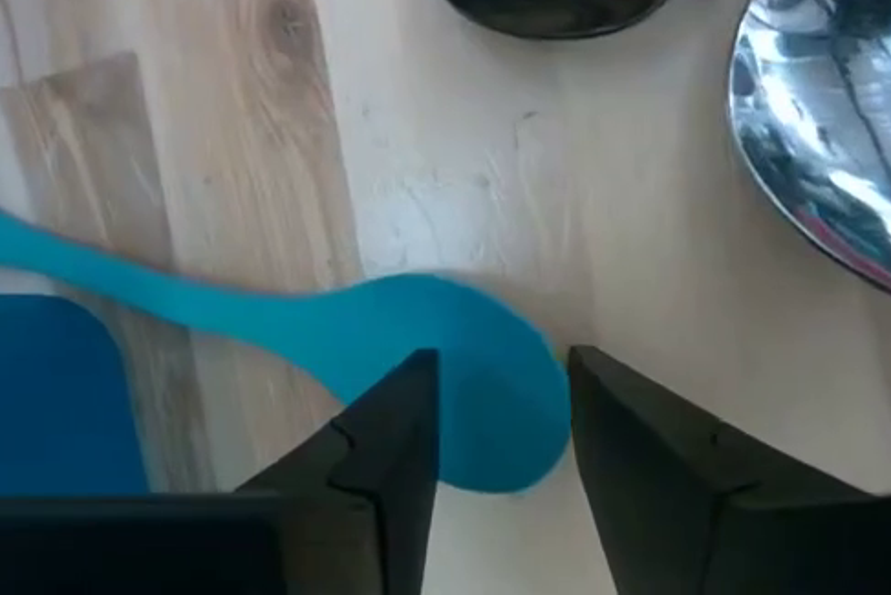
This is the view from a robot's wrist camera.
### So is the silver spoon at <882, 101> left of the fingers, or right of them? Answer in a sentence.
To grasp the silver spoon at <882, 101>, the jaws have to slide right.

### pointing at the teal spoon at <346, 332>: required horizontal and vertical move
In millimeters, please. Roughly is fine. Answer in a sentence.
Lining the jaws up with the teal spoon at <346, 332> requires a translation of 32 mm left and 3 mm up.

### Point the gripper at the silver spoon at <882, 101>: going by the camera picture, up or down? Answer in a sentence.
For the jaws to point directly at the silver spoon at <882, 101>, the camera frame direction is up.

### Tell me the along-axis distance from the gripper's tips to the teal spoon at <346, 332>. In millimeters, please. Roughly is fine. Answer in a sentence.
Along the tool axis, the teal spoon at <346, 332> sits beyond the tool tip by 11 mm.

